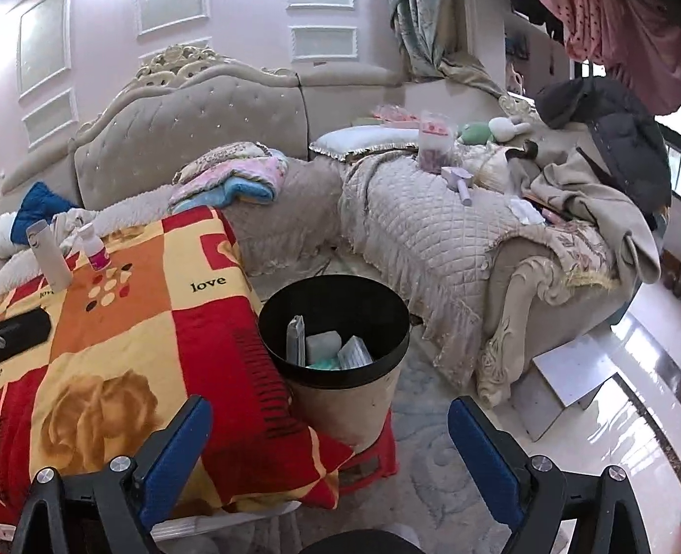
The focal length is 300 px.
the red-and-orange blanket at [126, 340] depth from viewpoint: 13.3 inches.
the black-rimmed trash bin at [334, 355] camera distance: 19.9 inches.
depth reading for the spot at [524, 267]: 22.5 inches.
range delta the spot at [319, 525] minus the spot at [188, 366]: 8.4 inches.
